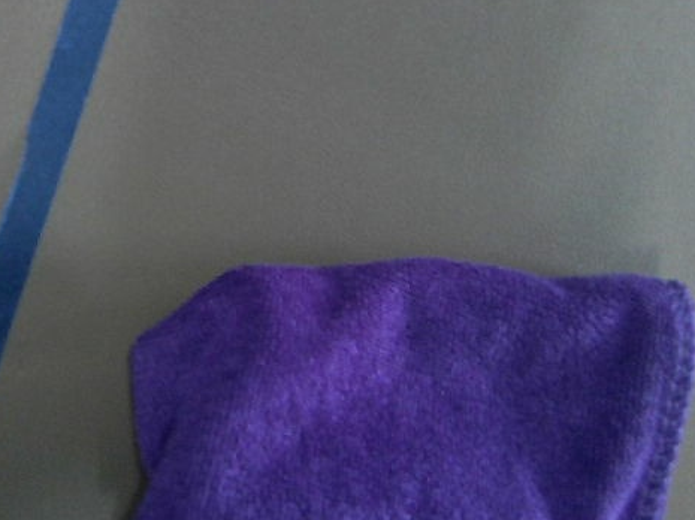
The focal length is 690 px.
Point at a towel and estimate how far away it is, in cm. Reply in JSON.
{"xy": [429, 401], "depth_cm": 15.2}
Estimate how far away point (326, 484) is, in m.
0.141
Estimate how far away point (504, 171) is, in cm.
17.3
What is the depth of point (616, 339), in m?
0.156
